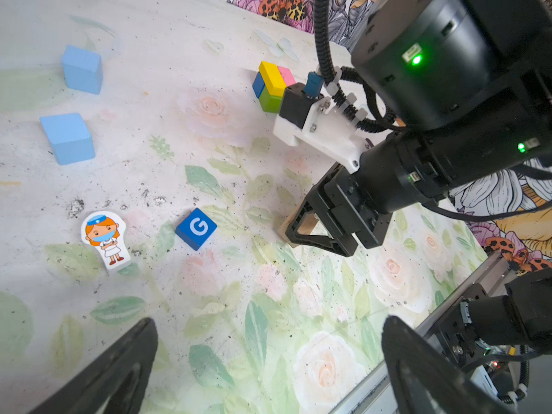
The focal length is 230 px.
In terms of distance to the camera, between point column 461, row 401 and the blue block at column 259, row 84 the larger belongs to the blue block at column 259, row 84.
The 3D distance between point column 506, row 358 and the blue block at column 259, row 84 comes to 56.8 cm.
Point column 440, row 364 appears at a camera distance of 7.1 cm.
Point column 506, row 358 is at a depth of 37.2 cm.
